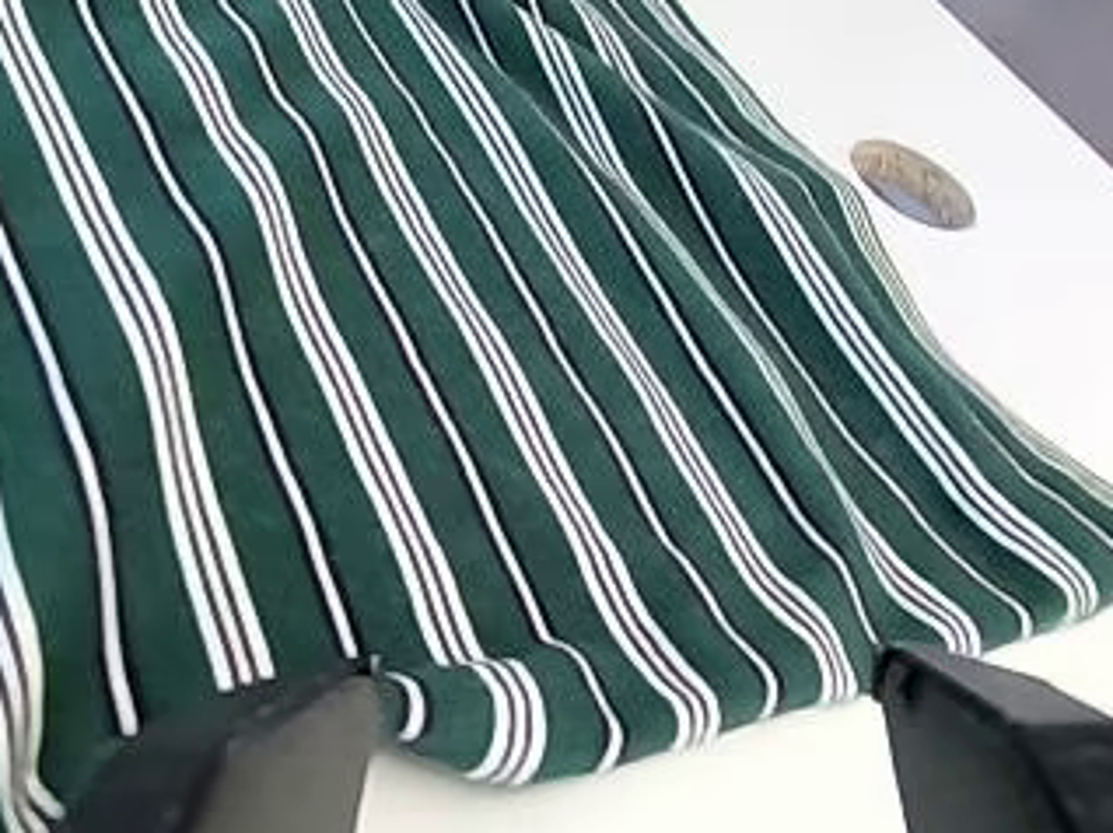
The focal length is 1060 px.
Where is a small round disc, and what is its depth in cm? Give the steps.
Location: (911, 183)
Endpoints: (856, 146), (972, 224)
Size in pixels = √((972 - 856)² + (224 - 146)²) = 140 px
True size ≈ 5.2 cm
Distance = focal length × true size / size in pixels = 1060 × 5.2 / 140 = 39.4 cm
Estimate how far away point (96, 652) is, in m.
0.161
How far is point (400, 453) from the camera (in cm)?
21.4
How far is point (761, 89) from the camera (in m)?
0.389
